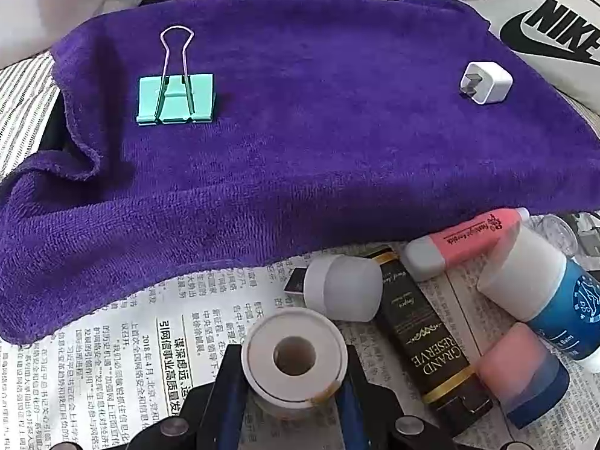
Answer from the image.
1. An instruction says 'move ___ from the green binder clip to reach the white charger plug' in the camera's view. Which word would make it wrong, right or left?
left
2. If the camera may only move in a straight line, which of the small white cap near (344, 287) or the white charger plug is the shorter trip to bump?
the small white cap
3. Suppose a robot drags the green binder clip a little to the right. Relative to the image, is that away from the centre or toward the centre?
toward the centre
4. Which way should the white charger plug slide to reach the nearer side edge of the photo, right or left?
right
5. Suppose a cable pulls the green binder clip and the white tape roll toward the lens at the same speed. Does the white tape roll arrive first?
yes
6. If the gripper traveled in a straight line from the camera to each object, which trip would be shorter, the white charger plug or the small white cap near (344, 287)?
the small white cap
